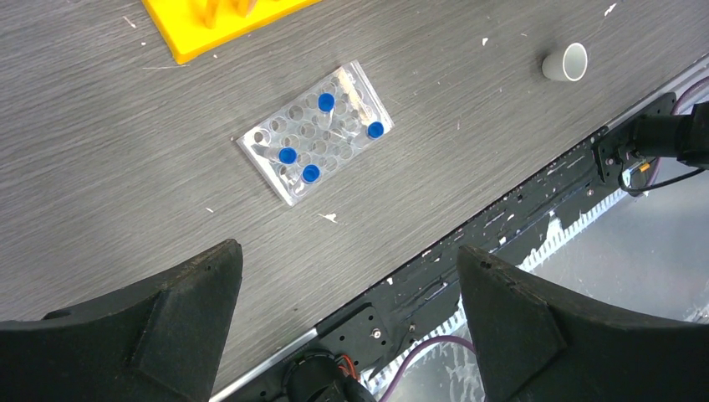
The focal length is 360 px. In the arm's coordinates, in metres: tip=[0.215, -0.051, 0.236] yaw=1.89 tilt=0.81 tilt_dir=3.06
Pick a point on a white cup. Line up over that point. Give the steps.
White cup: at (564, 64)
Where the gripper would land: (263, 192)
Gap right in the picture ≈ 0.366 m
Gap up in the picture ≈ 0.148 m
Picture right, in the arm's axes = (cos(yaw), sin(yaw)) = (cos(1.89), sin(1.89)) = (-0.314, 0.949)
Picture up, in the arm's axes = (-sin(yaw), cos(yaw)) = (-0.949, -0.314)
Move = gap right × picture right + gap up × picture up = 0.366 × (-0.314, 0.949) + 0.148 × (-0.949, -0.314) = (-0.255, 0.301) m
Target = tip + move = (0.215, -0.051) + (-0.255, 0.301) = (-0.040, 0.250) m
Distance to move = √((-0.255)² + 0.301²) = 0.394 m
Lined up before the move (within 0.02 m)? 0.394 ≥ 0.02, so no
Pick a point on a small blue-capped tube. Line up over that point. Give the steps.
Small blue-capped tube: at (375, 129)
Where the gripper would land: (263, 192)
Gap right in the picture ≈ 0.080 m
Gap up in the picture ≈ 0.058 m
Picture right, in the arm's axes = (cos(yaw), sin(yaw)) = (cos(1.89), sin(1.89)) = (-0.314, 0.949)
Picture up, in the arm's axes = (-sin(yaw), cos(yaw)) = (-0.949, -0.314)
Move = gap right × picture right + gap up × picture up = 0.080 × (-0.314, 0.949) + 0.058 × (-0.949, -0.314) = (-0.080, 0.058) m
Target = tip + move = (0.215, -0.051) + (-0.080, 0.058) = (0.135, 0.007) m
Distance to move = √((-0.080)² + 0.058²) = 0.099 m
Lined up before the move (within 0.02 m)? 0.099 ≥ 0.02, so no
